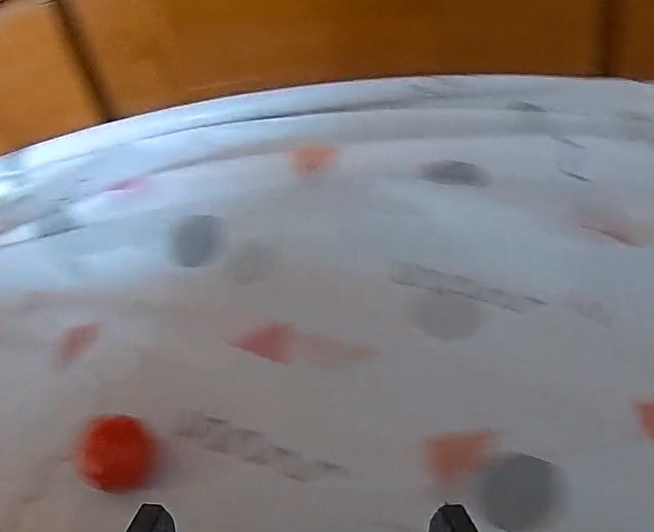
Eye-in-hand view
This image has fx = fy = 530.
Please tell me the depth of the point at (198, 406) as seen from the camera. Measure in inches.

8.2 in from the camera.

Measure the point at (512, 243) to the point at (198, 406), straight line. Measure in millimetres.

I get 160 mm.

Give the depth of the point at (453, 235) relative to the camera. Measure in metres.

Estimated at 0.256 m.

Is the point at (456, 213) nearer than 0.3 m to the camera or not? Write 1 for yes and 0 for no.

1

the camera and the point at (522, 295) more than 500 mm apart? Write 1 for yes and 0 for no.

0

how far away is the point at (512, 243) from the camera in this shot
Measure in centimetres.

24.4 cm or so.

